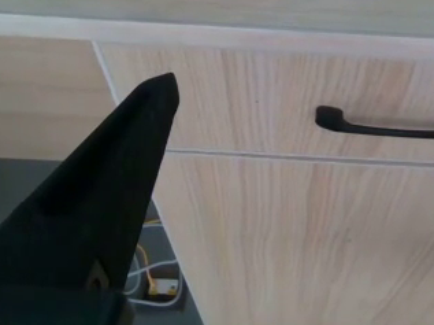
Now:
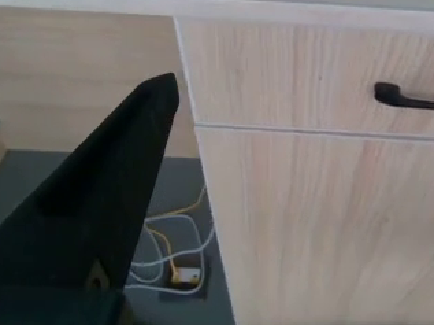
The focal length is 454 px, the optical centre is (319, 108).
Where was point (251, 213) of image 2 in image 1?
[207, 234]
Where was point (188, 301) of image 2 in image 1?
[165, 313]
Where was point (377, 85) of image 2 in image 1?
[318, 110]
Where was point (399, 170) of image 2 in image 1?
[354, 193]
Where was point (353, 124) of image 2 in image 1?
[299, 147]
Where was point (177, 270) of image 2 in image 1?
[154, 282]
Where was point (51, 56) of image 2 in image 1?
[22, 65]
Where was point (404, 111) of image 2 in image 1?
[351, 136]
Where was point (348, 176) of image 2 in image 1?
[302, 198]
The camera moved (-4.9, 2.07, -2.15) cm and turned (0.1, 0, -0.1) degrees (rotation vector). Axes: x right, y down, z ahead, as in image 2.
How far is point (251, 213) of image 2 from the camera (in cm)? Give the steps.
In image 1: (207, 234)
Lens distortion: small
Corrected for the turn = (207, 234) rotated by (-0.1, 0, 0.1) degrees = (207, 235)
Disparity in x = 207 - 251 = -44 px
Pixels from centre = 207 - 319 = -112 px
Depth = (focal length × move right - pixels from centre × move ahead) / disparity = (454 × (-4.9) - (-112) × (-2.15)) / (-44) = (-2224.6 - 240.8) / (-44) = -2465.4 / (-44) = 56.0 cm
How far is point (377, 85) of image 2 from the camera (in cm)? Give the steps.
In image 1: (318, 110)
Lens distortion: small
Corrected for the turn = (318, 110) rotated by (-0.1, 0, 0.1) degrees = (318, 111)
Disparity in x = 318 - 377 = -59 px
Pixels from centre = 318 - 319 = -1 px
Depth = (focal length × move right - pixels from centre × move ahead) / disparity = (454 × (-4.9) - (-1) × (-2.15)) / (-59) = (-2224.6 - 2.15) / (-59) = -2226.75 / (-59) = 37.7 cm
